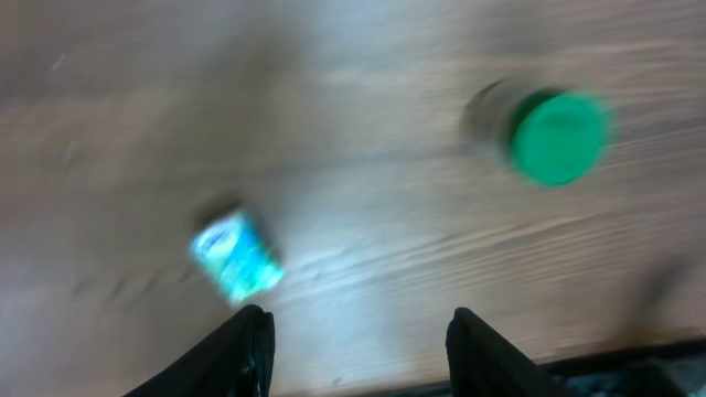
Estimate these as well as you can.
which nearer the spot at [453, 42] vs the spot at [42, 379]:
The spot at [453, 42]
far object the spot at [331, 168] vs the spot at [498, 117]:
The spot at [331, 168]
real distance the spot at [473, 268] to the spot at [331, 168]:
18.6 centimeters
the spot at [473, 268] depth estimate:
37.5 centimeters
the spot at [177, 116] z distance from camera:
28.4 centimeters
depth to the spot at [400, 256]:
35.9 centimeters
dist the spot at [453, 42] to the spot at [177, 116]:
22.9 centimeters
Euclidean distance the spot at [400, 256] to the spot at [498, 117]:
16.1 centimeters
